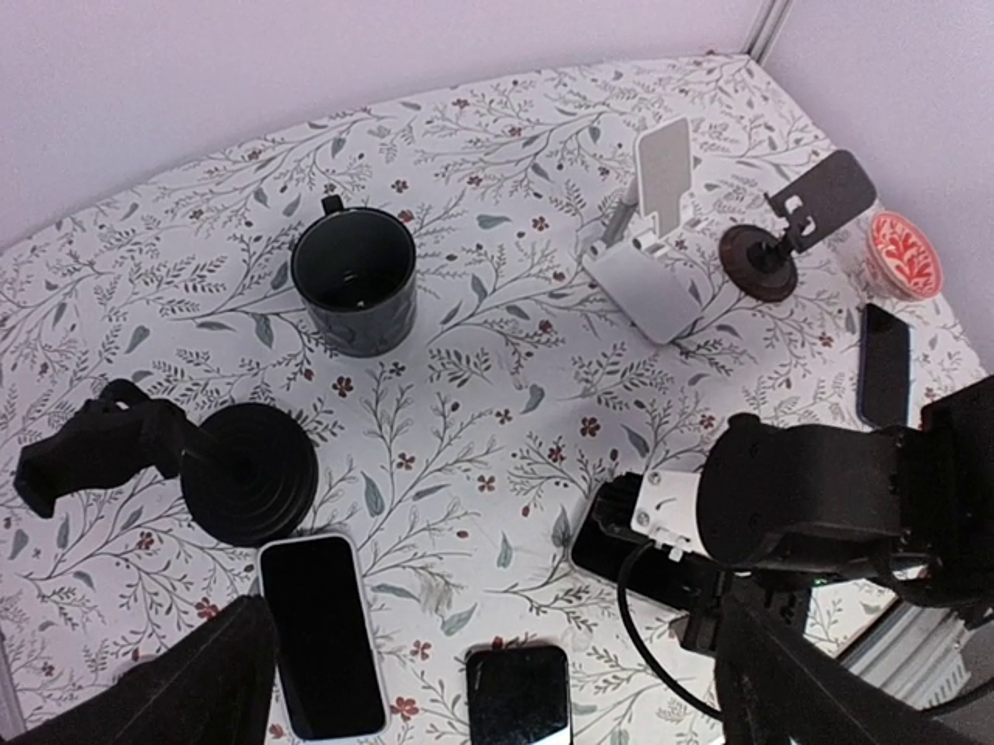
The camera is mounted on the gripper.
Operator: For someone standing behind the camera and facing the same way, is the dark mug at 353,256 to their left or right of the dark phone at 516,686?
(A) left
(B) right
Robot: (A) left
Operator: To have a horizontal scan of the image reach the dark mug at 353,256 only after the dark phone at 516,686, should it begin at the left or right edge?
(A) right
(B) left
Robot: (A) right
